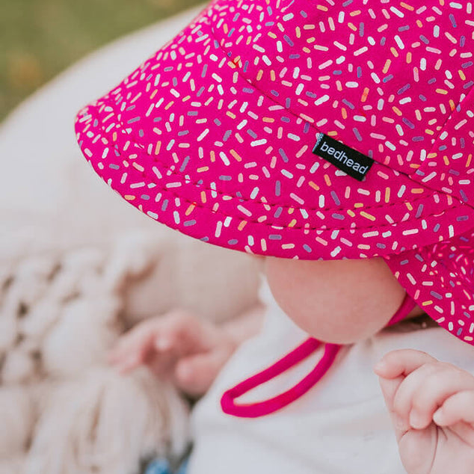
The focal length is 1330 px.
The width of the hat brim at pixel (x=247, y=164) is six centimetres.
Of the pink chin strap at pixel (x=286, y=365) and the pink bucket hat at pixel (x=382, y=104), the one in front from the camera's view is the pink bucket hat.
